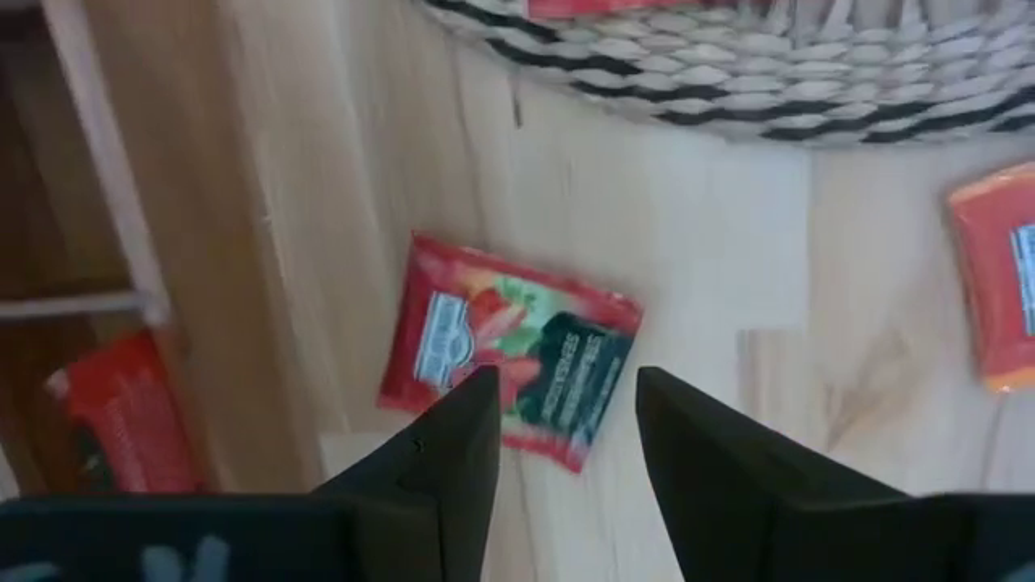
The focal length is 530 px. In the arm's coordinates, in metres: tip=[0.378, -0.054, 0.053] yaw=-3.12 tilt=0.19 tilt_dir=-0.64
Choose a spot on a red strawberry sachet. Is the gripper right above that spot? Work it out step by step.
Red strawberry sachet: at (505, 316)
Spot straight below the gripper: (585, 312)
Error right in the image ~ -0.025 m
Error up in the image ~ -0.001 m
Image right, in the arm's axes = (cos(yaw), sin(yaw)) = (cos(-3.12), sin(-3.12)) = (-1.000, -0.022)
Image up, in the arm's axes = (-sin(yaw), cos(yaw)) = (0.022, -1.000)
Move = error right * image right + error up * image up = -0.025 * (-1.000, -0.022) + (-0.001) * (0.022, -1.000) = (0.025, 0.002) m
Target = tip + move = (0.378, -0.054) + (0.025, 0.002) = (0.403, -0.052) m
Distance to move = sqrt(0.025**2 + 0.002**2) = 0.025 m
Lined up (within 0.02 m)? 0.025 >= 0.02, so no
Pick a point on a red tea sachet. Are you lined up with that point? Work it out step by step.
Red tea sachet: at (993, 204)
Spot straight below the gripper: (585, 312)
Error right in the image ~ 0.108 m
Error up in the image ~ 0.035 m
Image right, in the arm's axes = (cos(yaw), sin(yaw)) = (cos(-3.12), sin(-3.12)) = (-1.000, -0.022)
Image up, in the arm's axes = (-sin(yaw), cos(yaw)) = (0.022, -1.000)
Move = error right * image right + error up * image up = 0.108 * (-1.000, -0.022) + 0.035 * (0.022, -1.000) = (-0.107, -0.037) m
Target = tip + move = (0.378, -0.054) + (-0.107, -0.037) = (0.271, -0.091) m
Distance to move = sqrt((-0.107)**2 + (-0.037)**2) = 0.113 m
Lined up (within 0.02 m)? 0.113 >= 0.02, so no
